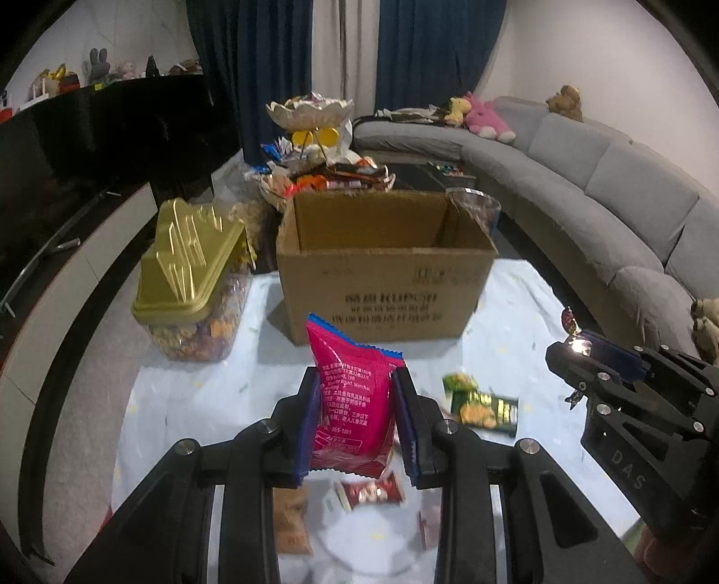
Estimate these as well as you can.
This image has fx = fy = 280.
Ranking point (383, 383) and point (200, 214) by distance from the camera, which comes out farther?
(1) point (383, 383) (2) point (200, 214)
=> (2) point (200, 214)
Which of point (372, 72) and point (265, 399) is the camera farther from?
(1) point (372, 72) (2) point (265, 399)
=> (1) point (372, 72)
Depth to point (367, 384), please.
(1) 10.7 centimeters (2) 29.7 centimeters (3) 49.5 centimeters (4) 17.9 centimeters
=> (1) 10.7 centimeters
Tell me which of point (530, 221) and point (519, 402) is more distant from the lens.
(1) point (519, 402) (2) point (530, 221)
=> (2) point (530, 221)
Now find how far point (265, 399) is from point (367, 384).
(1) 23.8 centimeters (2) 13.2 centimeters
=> (1) 23.8 centimeters
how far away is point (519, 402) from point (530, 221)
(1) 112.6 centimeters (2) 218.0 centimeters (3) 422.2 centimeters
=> (1) 112.6 centimeters
